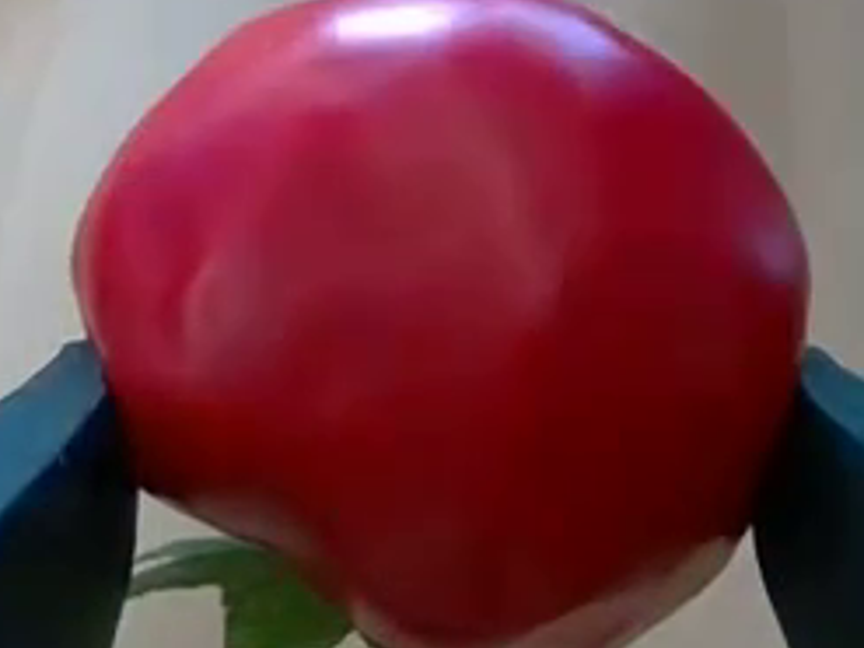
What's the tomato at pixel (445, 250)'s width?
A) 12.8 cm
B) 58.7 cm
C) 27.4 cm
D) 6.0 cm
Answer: D
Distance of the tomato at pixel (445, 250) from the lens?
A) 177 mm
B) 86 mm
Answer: B
